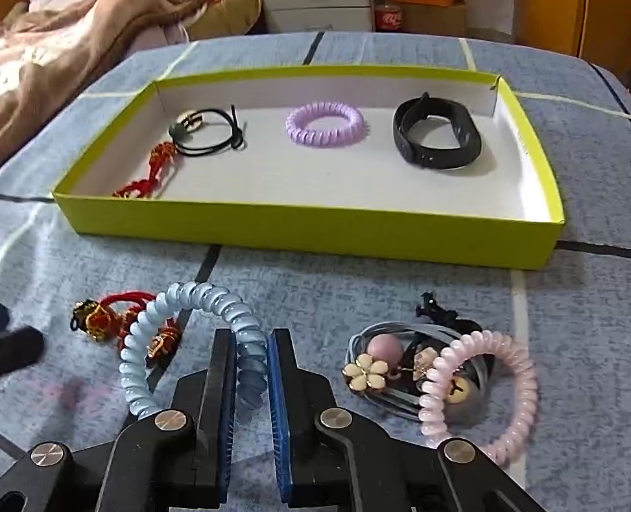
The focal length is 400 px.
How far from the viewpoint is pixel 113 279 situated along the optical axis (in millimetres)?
196

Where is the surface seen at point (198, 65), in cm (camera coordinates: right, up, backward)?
(-11.8, 20.2, -37.3)

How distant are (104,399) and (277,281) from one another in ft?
0.317

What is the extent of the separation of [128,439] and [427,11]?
5.418ft

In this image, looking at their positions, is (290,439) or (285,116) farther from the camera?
(285,116)

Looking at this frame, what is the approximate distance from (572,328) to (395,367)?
9.1cm

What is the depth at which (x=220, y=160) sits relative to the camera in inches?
9.95

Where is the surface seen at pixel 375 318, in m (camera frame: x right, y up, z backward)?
(0.026, -0.027, -0.172)

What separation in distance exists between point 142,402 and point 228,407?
4.9 centimetres

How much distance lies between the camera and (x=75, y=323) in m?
0.170

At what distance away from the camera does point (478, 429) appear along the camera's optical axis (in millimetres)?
136

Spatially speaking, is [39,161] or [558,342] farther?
[39,161]

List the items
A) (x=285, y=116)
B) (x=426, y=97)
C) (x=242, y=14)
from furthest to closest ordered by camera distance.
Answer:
1. (x=242, y=14)
2. (x=285, y=116)
3. (x=426, y=97)

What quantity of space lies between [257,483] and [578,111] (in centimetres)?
34.1

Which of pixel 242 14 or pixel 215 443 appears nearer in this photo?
pixel 215 443

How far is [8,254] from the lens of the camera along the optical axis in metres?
0.212

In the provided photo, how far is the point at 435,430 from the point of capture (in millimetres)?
127

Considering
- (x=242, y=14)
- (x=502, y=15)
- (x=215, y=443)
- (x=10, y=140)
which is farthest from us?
(x=502, y=15)

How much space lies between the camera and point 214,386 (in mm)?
89

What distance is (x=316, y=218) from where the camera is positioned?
17.4 centimetres

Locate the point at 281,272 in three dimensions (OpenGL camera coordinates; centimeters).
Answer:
(-1.6, -0.8, -19.0)

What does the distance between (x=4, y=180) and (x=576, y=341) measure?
426 mm

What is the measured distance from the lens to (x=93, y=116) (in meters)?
0.329
